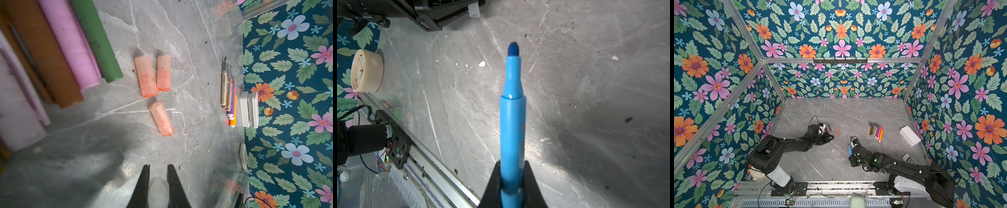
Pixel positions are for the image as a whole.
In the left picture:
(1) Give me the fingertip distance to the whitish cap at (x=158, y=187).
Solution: 2.6 centimeters
